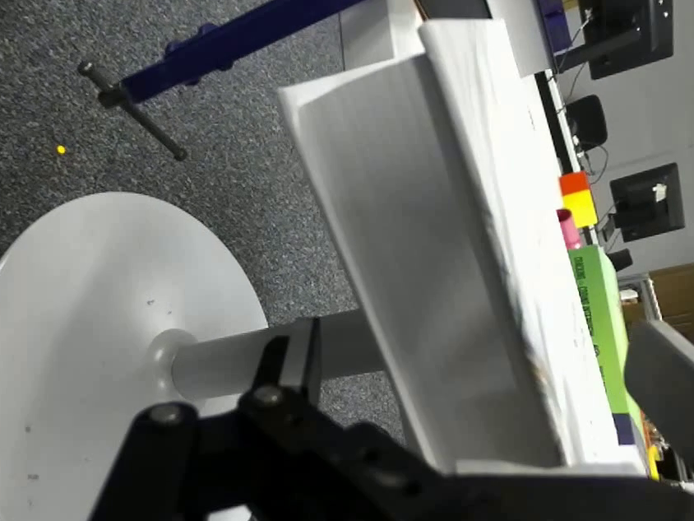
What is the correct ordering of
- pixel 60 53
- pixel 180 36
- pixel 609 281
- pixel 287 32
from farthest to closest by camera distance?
pixel 180 36 → pixel 60 53 → pixel 609 281 → pixel 287 32

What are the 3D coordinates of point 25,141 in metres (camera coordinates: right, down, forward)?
(-0.507, -0.187, 0.906)

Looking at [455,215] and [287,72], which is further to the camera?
[287,72]

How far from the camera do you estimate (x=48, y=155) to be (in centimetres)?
93.7

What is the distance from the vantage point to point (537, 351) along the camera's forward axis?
0.132 metres

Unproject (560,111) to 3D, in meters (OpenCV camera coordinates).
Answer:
(1.078, -0.751, 2.824)

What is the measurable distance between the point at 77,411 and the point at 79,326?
130 mm

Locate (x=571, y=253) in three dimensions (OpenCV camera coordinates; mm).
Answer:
(248, -7, 614)

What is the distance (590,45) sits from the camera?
104.55 inches

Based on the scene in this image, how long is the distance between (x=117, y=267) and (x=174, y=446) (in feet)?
3.157

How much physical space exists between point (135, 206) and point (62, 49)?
0.296 m

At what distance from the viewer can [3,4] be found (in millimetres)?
930

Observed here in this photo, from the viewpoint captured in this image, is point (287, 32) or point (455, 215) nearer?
point (455, 215)

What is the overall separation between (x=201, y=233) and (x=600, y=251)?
84.1cm

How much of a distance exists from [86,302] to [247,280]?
0.425m

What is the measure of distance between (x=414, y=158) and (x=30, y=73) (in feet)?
3.347

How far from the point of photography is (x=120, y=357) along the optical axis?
37.03 inches

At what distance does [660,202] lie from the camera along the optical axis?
3.283 metres

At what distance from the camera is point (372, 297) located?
0.455ft

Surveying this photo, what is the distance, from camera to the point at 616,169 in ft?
16.997

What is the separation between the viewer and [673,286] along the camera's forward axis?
588.7 centimetres

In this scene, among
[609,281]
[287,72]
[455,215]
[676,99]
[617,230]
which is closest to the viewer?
[455,215]

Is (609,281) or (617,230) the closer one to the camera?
(609,281)
